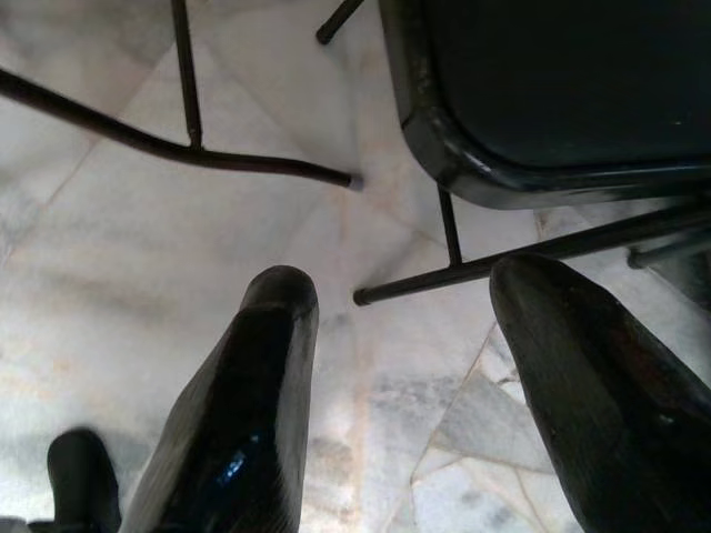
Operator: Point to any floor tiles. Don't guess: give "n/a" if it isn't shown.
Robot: (133, 255)
